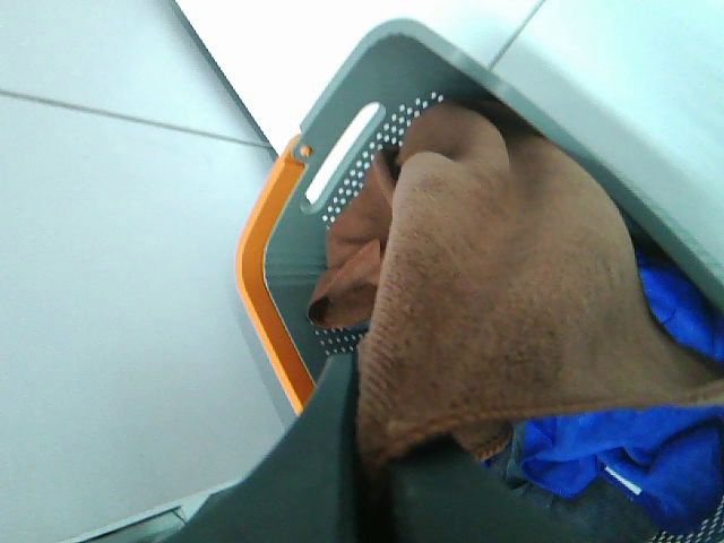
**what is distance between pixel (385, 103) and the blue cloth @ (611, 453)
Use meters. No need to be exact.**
roughly 0.31 meters

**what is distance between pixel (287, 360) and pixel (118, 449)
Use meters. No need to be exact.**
roughly 0.14 meters

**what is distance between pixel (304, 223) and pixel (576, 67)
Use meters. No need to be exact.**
roughly 0.27 meters

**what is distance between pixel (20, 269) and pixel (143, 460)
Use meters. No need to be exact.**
roughly 0.18 meters

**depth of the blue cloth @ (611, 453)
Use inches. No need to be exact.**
Its depth is about 15 inches.

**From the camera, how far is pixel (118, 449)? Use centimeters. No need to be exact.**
That's 41 centimeters.

